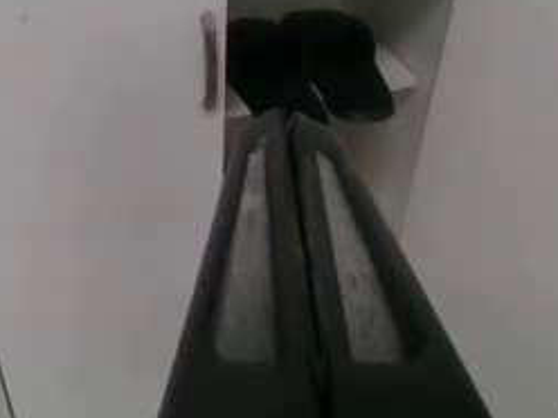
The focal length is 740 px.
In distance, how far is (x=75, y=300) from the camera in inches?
27.22

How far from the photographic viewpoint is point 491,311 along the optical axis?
0.812 meters

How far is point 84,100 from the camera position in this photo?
0.553 meters

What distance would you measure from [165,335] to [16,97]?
1.122 ft

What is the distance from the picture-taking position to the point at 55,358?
73.3 centimetres

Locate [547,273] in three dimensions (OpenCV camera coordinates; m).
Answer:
(0.258, 0.061, 0.738)

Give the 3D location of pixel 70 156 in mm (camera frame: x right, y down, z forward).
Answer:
(-167, -43, 582)

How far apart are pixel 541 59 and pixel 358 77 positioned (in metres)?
0.181

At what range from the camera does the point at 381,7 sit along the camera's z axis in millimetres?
809

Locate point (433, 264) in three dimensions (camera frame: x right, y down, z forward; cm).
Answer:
(16.9, 6.0, 83.7)

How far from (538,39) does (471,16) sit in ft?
0.205

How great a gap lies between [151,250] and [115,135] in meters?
0.143

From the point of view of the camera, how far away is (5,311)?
661 mm

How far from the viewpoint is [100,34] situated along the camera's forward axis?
0.524 m

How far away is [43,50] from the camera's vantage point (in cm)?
51.3

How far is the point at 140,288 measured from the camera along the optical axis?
718 mm
